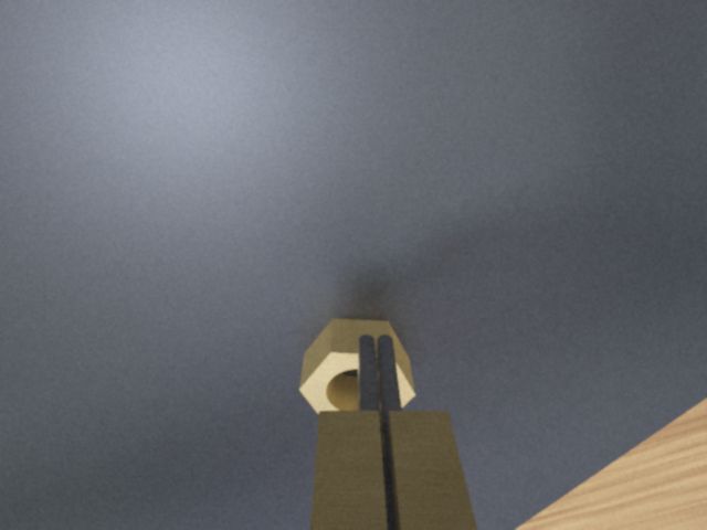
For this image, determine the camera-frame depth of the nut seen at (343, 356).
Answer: I'd estimate 16.0 centimeters.
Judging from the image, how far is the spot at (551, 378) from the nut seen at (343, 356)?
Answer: They're about 9.8 centimeters apart.
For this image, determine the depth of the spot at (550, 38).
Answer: The depth is 12.6 centimeters.
